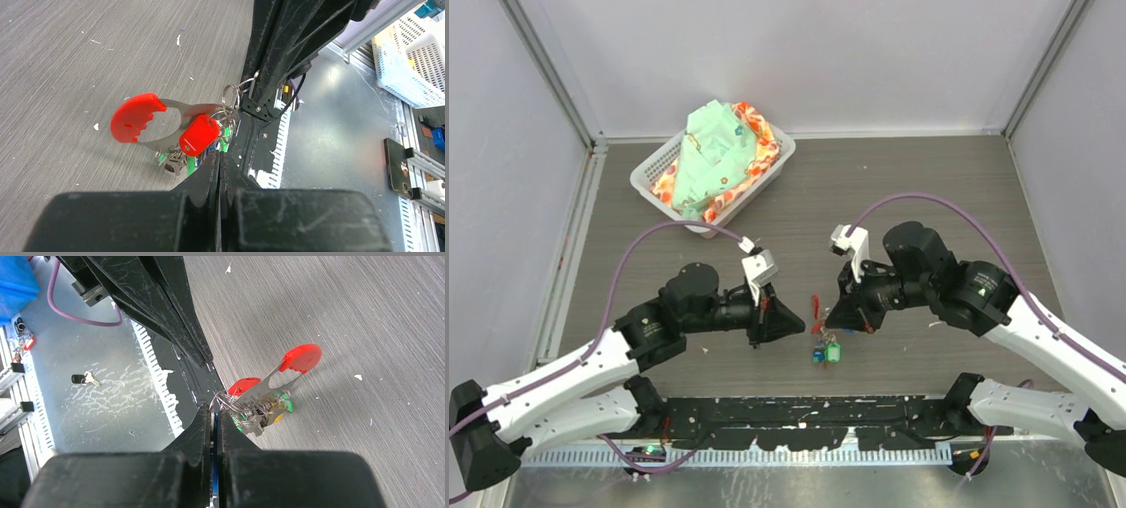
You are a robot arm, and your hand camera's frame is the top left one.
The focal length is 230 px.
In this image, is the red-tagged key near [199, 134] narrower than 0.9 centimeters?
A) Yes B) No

B

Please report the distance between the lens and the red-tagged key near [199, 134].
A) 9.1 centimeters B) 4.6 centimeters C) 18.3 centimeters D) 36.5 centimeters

C

